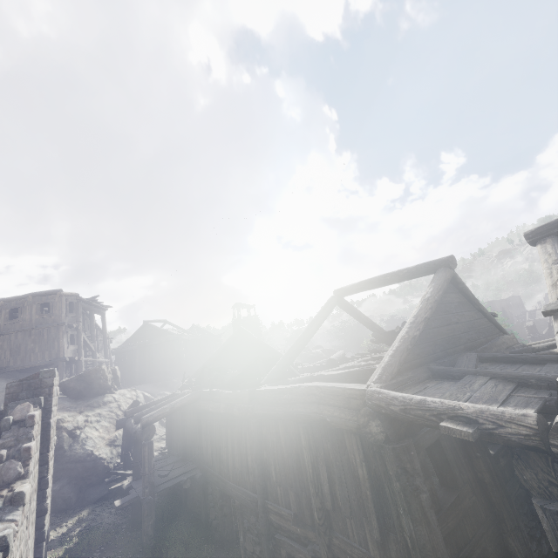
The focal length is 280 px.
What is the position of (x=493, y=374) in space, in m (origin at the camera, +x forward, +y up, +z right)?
(5.52, -1.89, 4.23)

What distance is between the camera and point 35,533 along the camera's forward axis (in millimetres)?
8812

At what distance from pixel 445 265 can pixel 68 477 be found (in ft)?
65.0

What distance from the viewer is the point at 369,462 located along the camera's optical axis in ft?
17.1

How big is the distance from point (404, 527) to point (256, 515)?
5269 mm

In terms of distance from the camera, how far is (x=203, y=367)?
13.5m

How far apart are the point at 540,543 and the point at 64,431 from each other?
19.5 metres

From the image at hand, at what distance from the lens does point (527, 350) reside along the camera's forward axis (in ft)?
28.5

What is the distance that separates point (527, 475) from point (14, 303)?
31.6 metres

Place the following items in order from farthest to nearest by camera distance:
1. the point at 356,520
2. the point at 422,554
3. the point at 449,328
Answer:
1. the point at 449,328
2. the point at 356,520
3. the point at 422,554

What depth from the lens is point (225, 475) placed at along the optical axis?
9867mm

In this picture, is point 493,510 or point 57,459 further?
point 57,459

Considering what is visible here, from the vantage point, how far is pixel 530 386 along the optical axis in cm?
504

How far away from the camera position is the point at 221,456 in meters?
10.3

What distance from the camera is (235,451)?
942 centimetres

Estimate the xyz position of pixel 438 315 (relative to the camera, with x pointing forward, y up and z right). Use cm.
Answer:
(765, -99, 439)

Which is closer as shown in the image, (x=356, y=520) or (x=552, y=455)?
(x=552, y=455)

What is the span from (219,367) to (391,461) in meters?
10.3

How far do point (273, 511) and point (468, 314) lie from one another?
26.5 ft

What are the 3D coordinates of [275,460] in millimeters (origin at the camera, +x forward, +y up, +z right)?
(7570, -4933, -106)

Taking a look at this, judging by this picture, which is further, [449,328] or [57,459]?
[57,459]

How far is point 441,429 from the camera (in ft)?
12.9

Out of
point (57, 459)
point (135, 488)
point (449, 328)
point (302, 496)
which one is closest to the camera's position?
point (302, 496)
